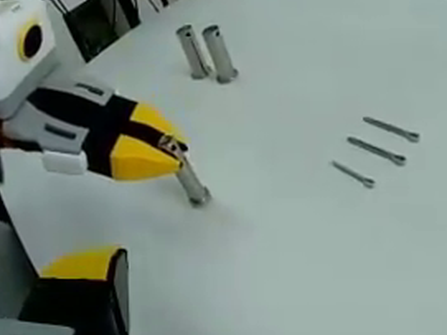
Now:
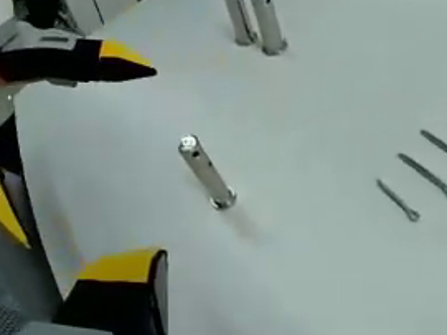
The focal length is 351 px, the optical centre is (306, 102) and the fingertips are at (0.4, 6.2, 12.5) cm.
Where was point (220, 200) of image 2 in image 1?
[196, 197]
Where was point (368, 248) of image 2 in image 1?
[333, 215]
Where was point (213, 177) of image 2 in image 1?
[188, 176]
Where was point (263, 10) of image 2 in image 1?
[214, 43]
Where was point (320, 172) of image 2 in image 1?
[282, 164]
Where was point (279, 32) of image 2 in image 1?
[230, 62]
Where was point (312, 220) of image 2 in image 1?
[280, 202]
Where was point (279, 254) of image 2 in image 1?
[253, 238]
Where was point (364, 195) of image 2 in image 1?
[322, 176]
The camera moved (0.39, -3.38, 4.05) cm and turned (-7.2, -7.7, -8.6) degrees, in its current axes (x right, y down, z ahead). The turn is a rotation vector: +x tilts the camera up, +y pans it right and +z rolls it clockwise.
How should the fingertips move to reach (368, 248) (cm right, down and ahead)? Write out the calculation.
Same point in image 1: (333, 215)
Lens distortion: too large to triangulate
Depth ≈ 19.0 cm
Right of the camera ≈ 3.7 cm
Down from the camera ≈ 8.5 cm
Offset = (right, down, depth) − fingertips = (3.7, 8.5, 19.0) − (0.4, 6.2, 12.5) = (3.3, 2.3, 6.5) cm
Between the fingers? no
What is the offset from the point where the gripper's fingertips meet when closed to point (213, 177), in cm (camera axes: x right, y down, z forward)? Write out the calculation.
Same point in image 1: (188, 176)
Lens distortion: small
Without the rotation = (188, 176) rotated by (7.2, 7.7, 8.6) degrees = (234, 115)
Shift in y = 115 − 177 = -62 px
Pixels from centre = 115 − 102 = 13 px
Depth = (focal length × move down − pixels from centre × move ahead) / shift = (351 × (-3.38) − 13 × 4.05) / (-62) = (-1186.38 − 52.65) / (-62) = -1239.03 / (-62) = 20.0 cm
Right of the camera ≈ -5.5 cm
Down from the camera ≈ 4.5 cm
Offset = (right, down, depth) − fingertips = (-5.5, 4.5, 20.0) − (0.4, 6.2, 12.5) = (-5.9, -1.7, 7.5) cm
Between the fingers? no
